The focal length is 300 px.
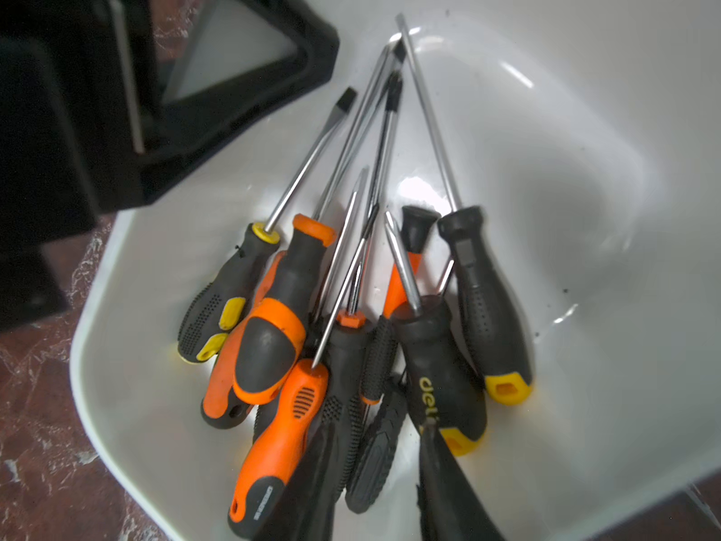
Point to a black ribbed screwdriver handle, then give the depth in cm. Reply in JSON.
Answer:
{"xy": [377, 459], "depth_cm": 15.3}

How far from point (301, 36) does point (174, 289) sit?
122 mm

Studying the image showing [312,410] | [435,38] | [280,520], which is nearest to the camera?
[280,520]

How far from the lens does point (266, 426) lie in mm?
145

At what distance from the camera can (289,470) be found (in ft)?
0.462

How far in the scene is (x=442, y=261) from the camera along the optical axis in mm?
142

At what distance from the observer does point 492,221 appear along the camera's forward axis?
13.1cm

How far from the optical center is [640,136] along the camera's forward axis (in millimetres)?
99

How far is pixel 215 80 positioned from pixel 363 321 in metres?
0.105

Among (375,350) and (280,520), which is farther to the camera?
(375,350)

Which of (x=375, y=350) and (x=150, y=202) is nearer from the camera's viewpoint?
(x=150, y=202)

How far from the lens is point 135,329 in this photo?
0.481ft

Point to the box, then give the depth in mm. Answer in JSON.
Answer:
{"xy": [605, 234], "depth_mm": 114}

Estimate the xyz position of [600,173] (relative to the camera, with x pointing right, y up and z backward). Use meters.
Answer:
(0.092, 0.034, -0.110)

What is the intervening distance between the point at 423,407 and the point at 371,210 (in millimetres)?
86

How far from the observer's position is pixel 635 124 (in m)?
0.098

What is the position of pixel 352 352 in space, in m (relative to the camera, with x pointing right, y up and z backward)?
(-0.003, -0.036, -0.144)

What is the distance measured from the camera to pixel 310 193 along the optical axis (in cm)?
15.4

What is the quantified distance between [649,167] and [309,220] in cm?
12.8
